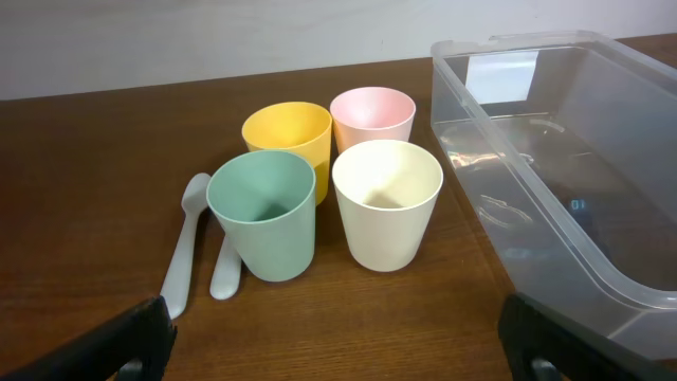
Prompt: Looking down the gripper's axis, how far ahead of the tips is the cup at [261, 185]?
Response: Estimated 7.2 inches.

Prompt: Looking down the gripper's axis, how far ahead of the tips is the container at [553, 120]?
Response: Estimated 13.8 inches.

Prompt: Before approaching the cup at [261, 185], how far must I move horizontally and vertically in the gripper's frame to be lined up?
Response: Go 2.5 inches left and 1.9 inches down.

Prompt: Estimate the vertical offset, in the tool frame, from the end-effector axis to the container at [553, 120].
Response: Move the gripper 1.4 inches down.

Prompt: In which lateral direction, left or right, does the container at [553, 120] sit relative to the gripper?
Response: Going by the photo, right.

